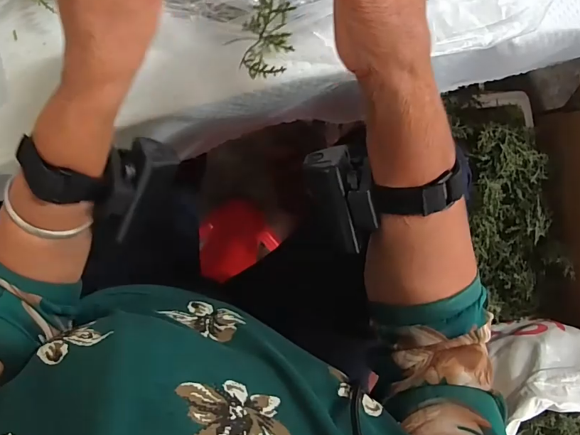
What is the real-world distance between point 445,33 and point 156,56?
24.1 centimetres

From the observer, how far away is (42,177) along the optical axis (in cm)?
22.7

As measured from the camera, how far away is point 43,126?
213 millimetres

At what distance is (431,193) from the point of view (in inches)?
10.27

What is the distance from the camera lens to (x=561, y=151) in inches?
29.27

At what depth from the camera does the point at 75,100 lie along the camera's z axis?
0.198 m

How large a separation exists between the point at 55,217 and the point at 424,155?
23.0 cm

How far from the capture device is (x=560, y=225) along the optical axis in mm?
803

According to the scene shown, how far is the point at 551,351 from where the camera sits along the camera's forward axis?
0.596 metres

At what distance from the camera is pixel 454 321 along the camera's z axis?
31.2cm

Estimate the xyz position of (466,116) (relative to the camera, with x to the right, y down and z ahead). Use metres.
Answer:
(0.311, -0.171, 0.704)

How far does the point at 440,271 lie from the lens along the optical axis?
29.8 cm

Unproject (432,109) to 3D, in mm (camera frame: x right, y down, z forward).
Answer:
(80, -59, 228)

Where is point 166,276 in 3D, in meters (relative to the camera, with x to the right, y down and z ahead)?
(-0.159, 0.078, 0.550)

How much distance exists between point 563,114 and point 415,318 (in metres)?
0.632

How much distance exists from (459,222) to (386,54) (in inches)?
5.53
